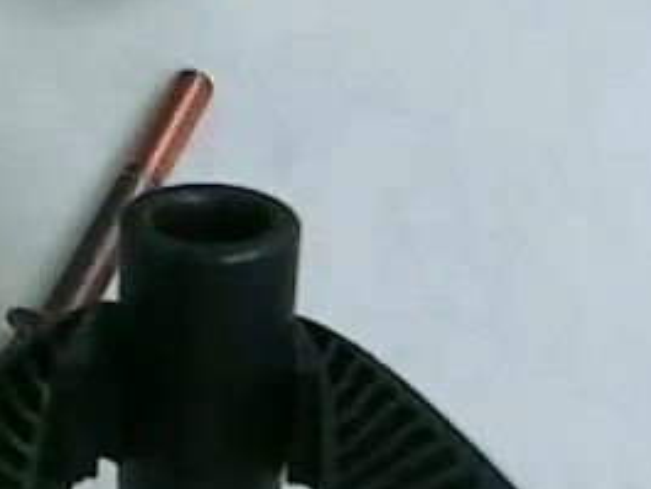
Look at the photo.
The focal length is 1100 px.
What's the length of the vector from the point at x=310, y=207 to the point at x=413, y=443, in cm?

~13.6 centimeters

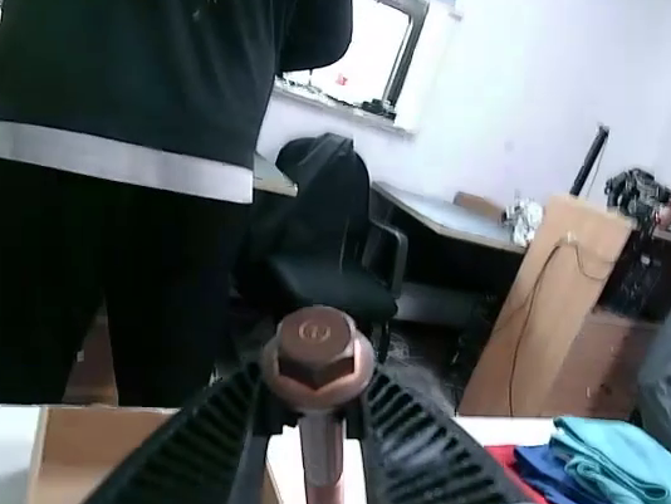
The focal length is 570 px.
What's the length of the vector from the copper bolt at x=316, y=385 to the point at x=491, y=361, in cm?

~193.0 centimeters

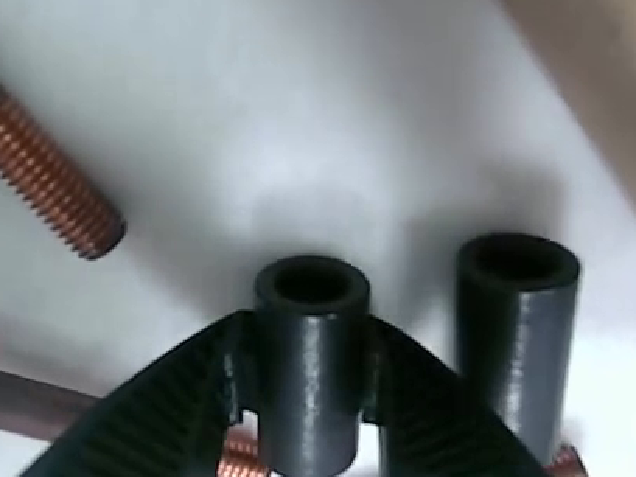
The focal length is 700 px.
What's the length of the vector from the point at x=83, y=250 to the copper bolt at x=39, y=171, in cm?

~1.3 centimeters

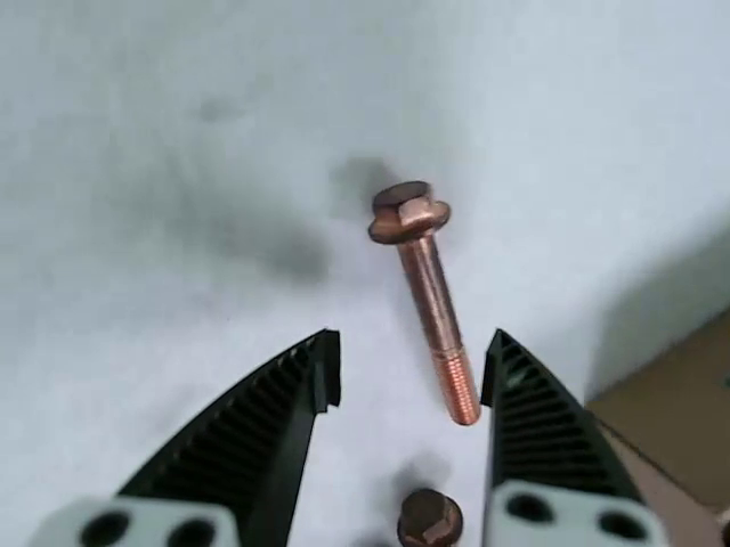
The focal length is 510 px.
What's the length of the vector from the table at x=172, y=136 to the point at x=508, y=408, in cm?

~9.6 centimeters

